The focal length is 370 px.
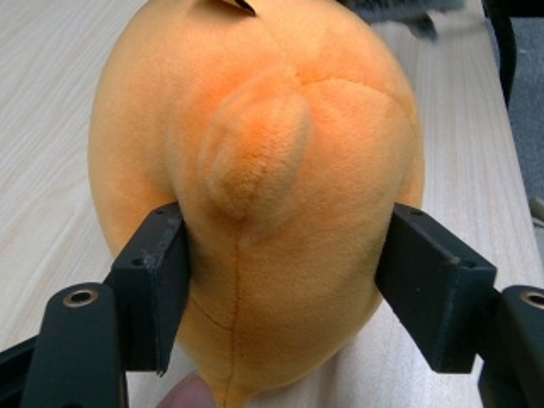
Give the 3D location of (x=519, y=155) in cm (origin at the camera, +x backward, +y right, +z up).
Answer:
(-106.7, 69.2, 13.6)

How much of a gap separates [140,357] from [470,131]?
210mm

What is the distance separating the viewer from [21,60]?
0.31 m

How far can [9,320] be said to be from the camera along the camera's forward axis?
0.16m

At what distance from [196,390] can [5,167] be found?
19.8 centimetres

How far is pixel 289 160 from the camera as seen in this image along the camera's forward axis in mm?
71

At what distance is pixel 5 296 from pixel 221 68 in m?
0.17

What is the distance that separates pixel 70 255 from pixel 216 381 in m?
0.12

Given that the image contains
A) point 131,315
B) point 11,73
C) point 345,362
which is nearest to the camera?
point 131,315

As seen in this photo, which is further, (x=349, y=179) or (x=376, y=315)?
(x=376, y=315)

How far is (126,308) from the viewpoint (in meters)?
0.07

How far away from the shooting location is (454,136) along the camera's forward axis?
211 millimetres

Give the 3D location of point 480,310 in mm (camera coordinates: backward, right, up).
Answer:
(-71, 39, -20)

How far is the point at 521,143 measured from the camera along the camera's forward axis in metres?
1.09

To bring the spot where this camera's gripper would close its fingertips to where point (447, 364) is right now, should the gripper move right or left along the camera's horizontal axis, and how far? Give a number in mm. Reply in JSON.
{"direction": "right", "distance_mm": 31}

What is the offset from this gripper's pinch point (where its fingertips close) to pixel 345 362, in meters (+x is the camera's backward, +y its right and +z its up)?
(-0.029, 0.025, -0.054)

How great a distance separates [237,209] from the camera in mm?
74

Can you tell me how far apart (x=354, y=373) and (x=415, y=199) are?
75 millimetres

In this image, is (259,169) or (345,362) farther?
(345,362)

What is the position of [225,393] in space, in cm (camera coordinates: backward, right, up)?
(-10.2, -1.3, -5.3)

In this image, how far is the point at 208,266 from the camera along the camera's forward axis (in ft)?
0.28

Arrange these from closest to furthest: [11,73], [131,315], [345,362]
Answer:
[131,315], [345,362], [11,73]

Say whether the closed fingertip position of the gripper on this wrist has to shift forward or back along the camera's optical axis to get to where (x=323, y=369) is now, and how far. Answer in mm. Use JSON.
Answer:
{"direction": "forward", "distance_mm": 28}

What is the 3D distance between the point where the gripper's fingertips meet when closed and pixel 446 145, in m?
0.14

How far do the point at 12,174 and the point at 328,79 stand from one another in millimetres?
227

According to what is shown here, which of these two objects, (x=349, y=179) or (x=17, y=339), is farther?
(x=17, y=339)

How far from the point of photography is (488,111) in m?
0.22
